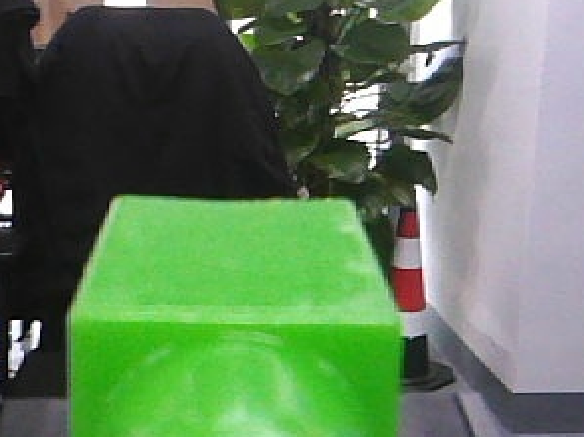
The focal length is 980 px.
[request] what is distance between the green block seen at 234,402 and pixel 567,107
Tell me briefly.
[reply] The estimated distance from pixel 567,107 to the green block seen at 234,402 is 2.42 metres.
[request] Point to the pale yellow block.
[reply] The camera can't see the pale yellow block from here.
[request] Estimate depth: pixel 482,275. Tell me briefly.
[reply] From the lens, pixel 482,275 is about 2.73 metres away.
